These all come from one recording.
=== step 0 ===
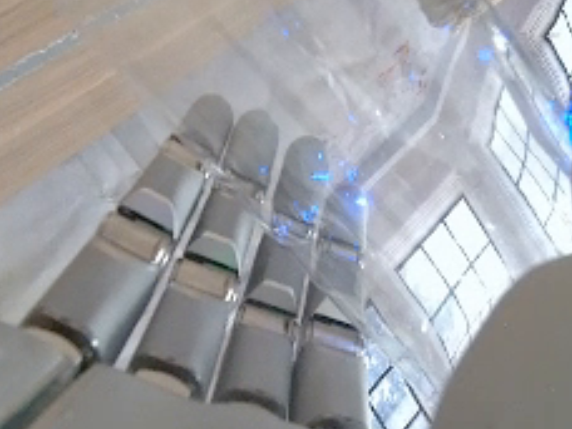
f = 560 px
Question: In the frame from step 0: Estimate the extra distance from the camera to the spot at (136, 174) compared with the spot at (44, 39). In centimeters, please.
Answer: Around 29.7 cm

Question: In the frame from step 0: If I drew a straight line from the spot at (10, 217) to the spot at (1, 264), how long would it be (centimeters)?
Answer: Around 3.9 cm

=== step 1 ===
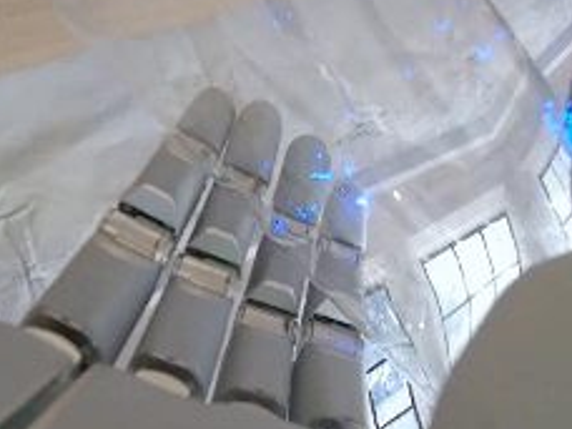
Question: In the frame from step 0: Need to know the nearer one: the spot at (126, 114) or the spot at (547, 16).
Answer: The spot at (126, 114)

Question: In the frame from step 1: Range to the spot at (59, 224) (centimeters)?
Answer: Around 46.8 cm

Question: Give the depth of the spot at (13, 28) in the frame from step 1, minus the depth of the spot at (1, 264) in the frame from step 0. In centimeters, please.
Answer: -10.9 cm

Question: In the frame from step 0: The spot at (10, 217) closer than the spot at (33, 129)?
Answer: No

